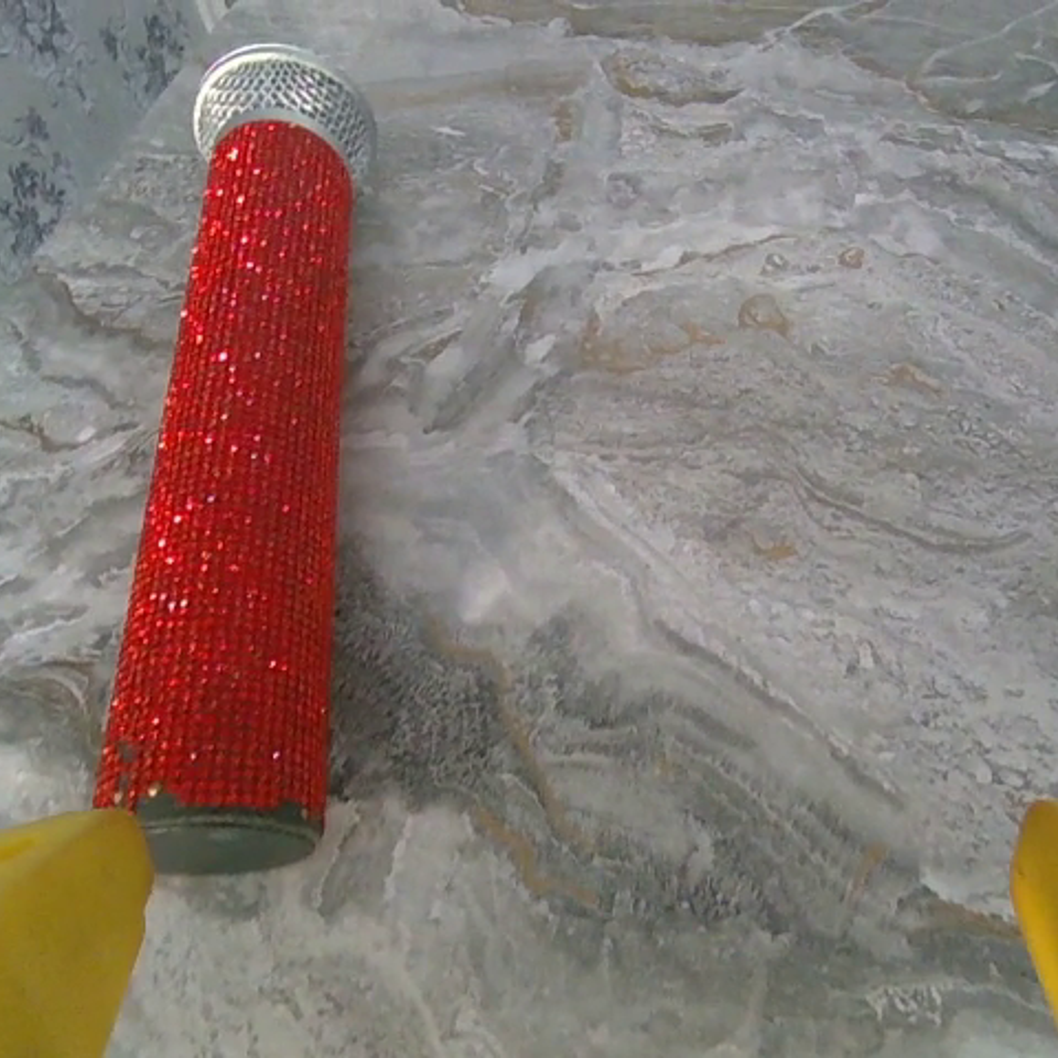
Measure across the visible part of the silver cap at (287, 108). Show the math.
Actual size ≈ 4.9 cm
Edge pixels: (200, 90), (374, 127)
Apparent size = √((374 - 200)² + (127 - 90)²) = 178 px
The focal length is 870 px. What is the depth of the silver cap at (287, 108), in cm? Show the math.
Depth = focal length · actual size / apparent size = 870 · 4.9 / 178 = 23.9 cm
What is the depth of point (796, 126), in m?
0.280
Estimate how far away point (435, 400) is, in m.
0.228
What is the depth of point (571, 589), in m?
0.193
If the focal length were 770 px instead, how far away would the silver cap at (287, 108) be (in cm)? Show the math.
Depth = focal length · actual size / apparent size = 770 · 4.9 / 178 = 21.2 cm
